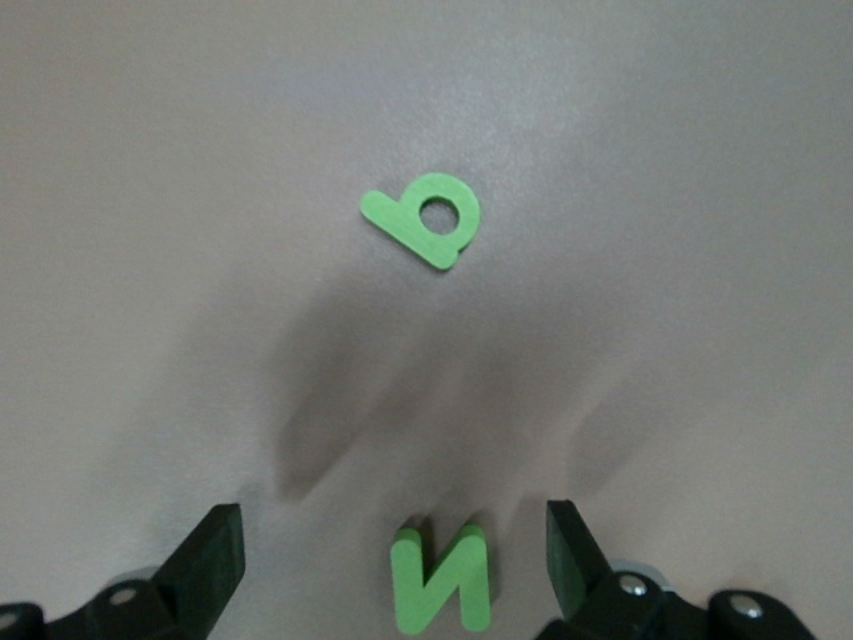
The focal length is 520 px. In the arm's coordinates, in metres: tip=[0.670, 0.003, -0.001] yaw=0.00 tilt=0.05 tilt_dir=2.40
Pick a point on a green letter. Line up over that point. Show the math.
Green letter: at (460, 570)
Spot straight below the gripper: (396, 507)
Offset right in the image ≈ 0.020 m
Offset up in the image ≈ -0.020 m
Image right, in the arm's axes = (cos(yaw), sin(yaw)) = (cos(0.00), sin(0.00)) = (1.000, 0.000)
Image up, in the arm's axes = (-sin(yaw), cos(yaw)) = (0.000, 1.000)
Move = offset right · image right + offset up · image up = 0.020 · (1.000, 0.000) + (-0.020) · (0.000, 1.000) = (0.020, -0.020) m
Target = tip + move = (0.670, 0.003) + (0.020, -0.020) = (0.690, -0.017) m
Length of the move = √(0.020² + (-0.020)²) = 0.028 m
Lined up before the move (within 0.02 m)? 0.028 ≥ 0.02, so no
